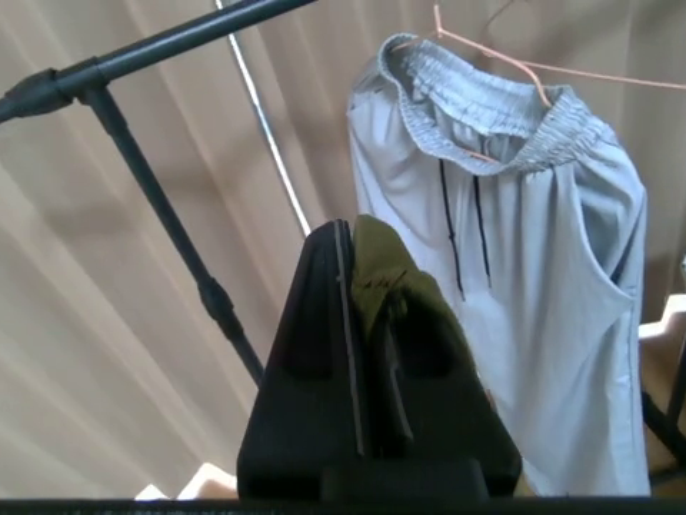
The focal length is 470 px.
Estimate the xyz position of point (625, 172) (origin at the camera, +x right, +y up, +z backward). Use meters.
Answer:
(0.218, 0.066, -0.371)

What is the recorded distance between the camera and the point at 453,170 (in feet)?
1.690

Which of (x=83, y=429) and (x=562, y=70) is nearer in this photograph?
(x=562, y=70)

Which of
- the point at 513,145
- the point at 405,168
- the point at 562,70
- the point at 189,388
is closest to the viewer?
the point at 513,145

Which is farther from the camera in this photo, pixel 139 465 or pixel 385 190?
pixel 139 465

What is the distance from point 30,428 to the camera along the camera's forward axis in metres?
1.015

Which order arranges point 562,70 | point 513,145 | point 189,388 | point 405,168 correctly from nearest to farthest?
point 513,145, point 405,168, point 562,70, point 189,388

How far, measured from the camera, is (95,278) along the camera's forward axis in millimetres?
822

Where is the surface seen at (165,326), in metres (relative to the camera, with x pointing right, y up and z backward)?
(-0.368, -0.143, -0.930)

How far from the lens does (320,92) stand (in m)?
0.729

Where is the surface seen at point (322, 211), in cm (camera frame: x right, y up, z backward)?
(-4.0, 8.3, -83.6)

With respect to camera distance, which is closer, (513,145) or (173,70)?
(513,145)

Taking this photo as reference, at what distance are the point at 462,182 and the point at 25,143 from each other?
62.6cm

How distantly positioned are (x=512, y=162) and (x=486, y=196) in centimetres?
8.7

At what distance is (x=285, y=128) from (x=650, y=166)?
76.3 cm

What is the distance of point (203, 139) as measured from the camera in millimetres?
743

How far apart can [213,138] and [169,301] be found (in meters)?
0.346

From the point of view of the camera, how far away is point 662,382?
1206 millimetres

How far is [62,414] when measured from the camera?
101.1 cm

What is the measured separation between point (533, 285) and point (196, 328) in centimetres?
68.1

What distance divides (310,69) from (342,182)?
0.211 metres

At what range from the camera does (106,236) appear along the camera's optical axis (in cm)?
78.1

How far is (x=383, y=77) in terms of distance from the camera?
0.538 meters
